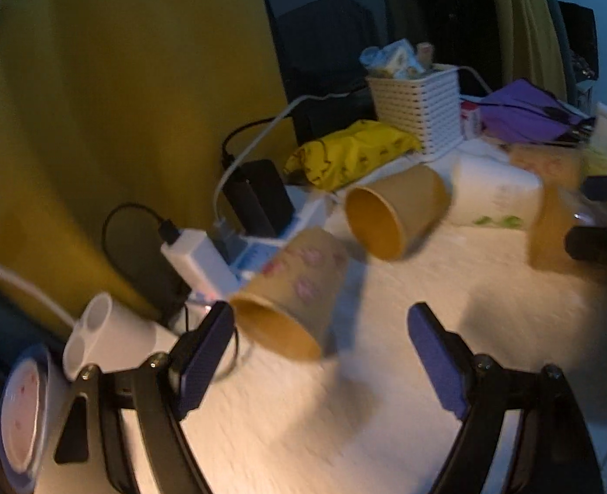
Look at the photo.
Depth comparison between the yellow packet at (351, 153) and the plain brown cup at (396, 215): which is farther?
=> the yellow packet
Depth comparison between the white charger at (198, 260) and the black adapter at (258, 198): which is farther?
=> the black adapter
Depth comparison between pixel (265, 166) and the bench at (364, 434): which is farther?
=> pixel (265, 166)
